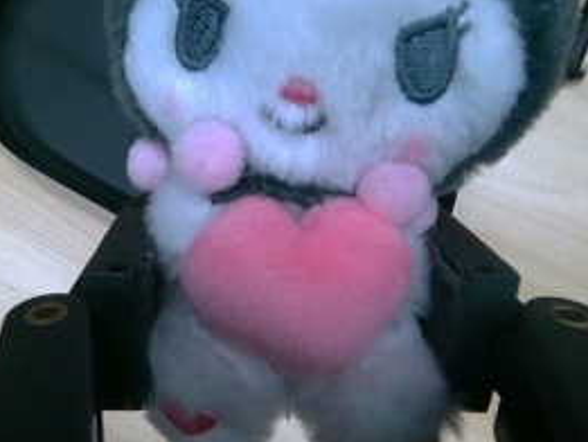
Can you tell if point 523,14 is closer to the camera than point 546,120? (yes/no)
Yes
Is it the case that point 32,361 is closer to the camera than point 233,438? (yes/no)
Yes
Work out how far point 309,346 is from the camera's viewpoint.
The depth of point 309,346 is 7.2 cm.
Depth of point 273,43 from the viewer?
By my estimate, point 273,43 is 6.7 cm from the camera.
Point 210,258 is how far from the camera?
Along the camera's viewing axis, point 210,258 is 7.2 cm out.
